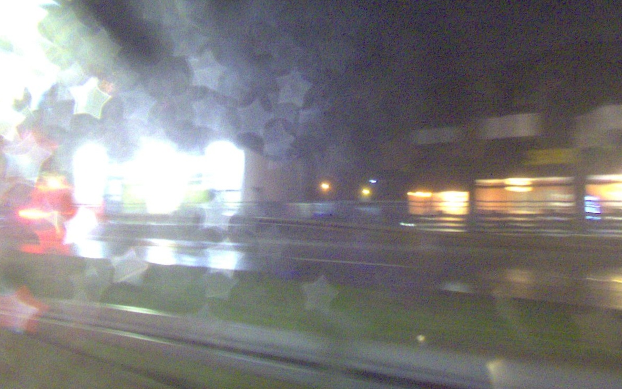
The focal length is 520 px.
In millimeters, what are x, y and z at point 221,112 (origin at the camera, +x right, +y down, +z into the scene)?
(-3341, -2920, 19058)

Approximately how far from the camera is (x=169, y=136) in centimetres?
2083

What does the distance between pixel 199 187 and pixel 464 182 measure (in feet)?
65.6

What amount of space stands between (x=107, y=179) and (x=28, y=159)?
17.1 metres

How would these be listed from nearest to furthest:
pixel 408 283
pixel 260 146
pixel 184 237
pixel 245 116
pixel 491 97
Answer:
pixel 408 283
pixel 184 237
pixel 245 116
pixel 491 97
pixel 260 146

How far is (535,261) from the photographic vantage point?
13.2 metres

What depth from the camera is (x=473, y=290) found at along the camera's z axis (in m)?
8.77

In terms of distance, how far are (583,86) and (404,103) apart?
25.5 feet

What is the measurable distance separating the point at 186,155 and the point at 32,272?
29857 millimetres

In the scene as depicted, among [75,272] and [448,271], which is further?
[448,271]

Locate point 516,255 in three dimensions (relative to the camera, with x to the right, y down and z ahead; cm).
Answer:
(501, 146, 1365)

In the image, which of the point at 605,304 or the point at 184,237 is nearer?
the point at 605,304

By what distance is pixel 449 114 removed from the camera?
26734 millimetres

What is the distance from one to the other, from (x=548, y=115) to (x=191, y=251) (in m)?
17.9

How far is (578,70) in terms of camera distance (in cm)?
2458

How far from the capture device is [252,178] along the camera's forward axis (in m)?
38.5

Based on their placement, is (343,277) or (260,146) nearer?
(343,277)

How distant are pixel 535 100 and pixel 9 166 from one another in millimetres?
26522

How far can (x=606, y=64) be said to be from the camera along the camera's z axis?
24084mm

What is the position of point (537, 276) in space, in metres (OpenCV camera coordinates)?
(4.16, 1.48, 10.33)

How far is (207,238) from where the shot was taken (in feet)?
61.5

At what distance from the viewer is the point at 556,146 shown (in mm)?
24797

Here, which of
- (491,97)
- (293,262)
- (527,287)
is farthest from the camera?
(491,97)
